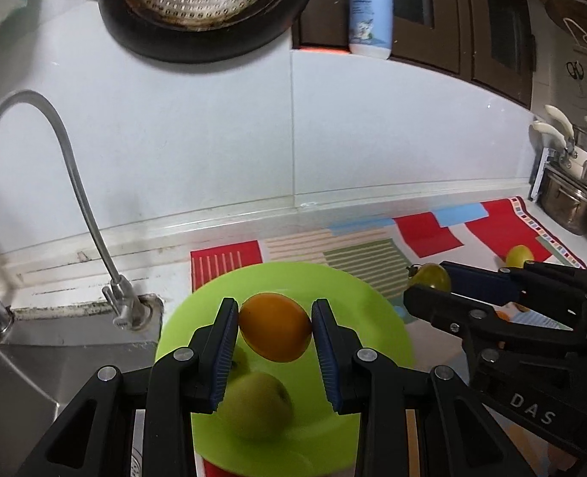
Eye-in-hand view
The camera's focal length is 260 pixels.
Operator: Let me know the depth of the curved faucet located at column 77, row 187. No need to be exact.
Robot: 160 mm.
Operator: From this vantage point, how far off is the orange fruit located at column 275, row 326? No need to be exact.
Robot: Its depth is about 111 mm.
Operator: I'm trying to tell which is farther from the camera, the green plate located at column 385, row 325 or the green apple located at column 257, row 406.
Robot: The green plate is farther.
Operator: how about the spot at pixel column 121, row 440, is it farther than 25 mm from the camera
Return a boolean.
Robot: true
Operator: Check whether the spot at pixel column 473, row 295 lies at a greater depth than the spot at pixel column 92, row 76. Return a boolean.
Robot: false
